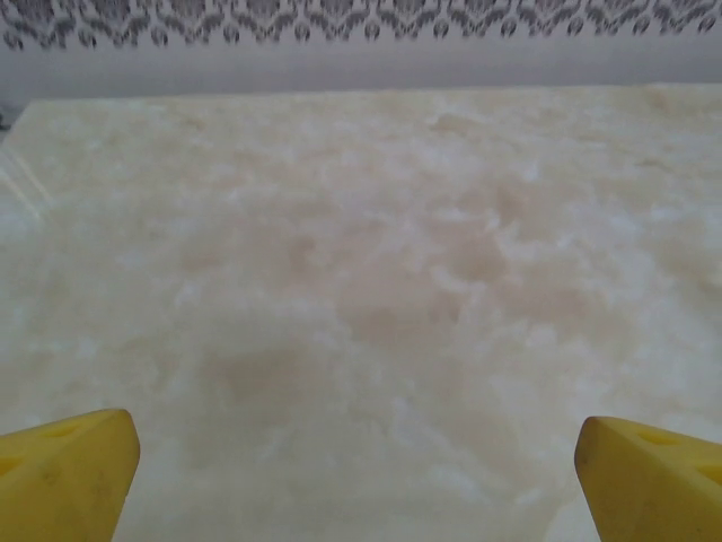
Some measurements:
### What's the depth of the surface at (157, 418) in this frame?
It's 219 millimeters away.

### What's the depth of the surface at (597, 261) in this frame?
It's 280 millimeters away.

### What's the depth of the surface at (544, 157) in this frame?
It's 343 millimeters away.

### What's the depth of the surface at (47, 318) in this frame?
It's 254 millimeters away.

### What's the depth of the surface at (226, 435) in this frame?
It's 214 millimeters away.

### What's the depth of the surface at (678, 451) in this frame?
It's 74 millimeters away.

